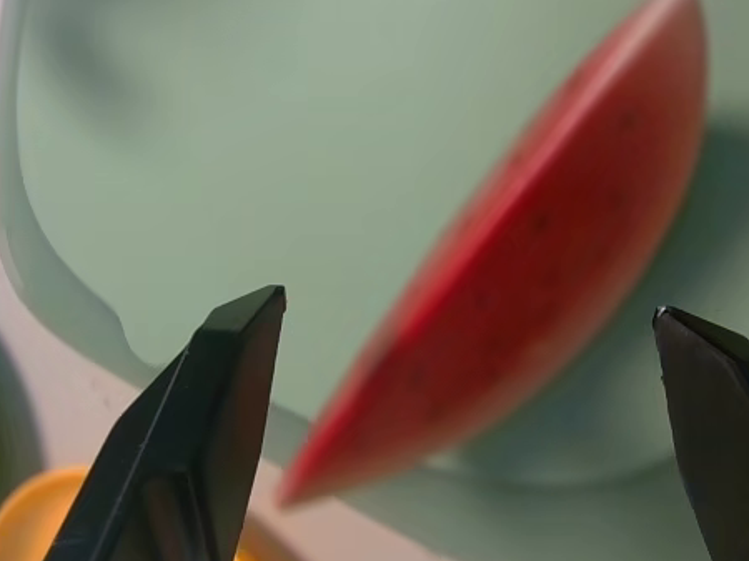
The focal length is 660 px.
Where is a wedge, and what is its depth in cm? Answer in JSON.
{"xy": [548, 242], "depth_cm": 13.0}
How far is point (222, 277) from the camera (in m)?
0.251
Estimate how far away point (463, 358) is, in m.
0.142
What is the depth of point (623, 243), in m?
0.141
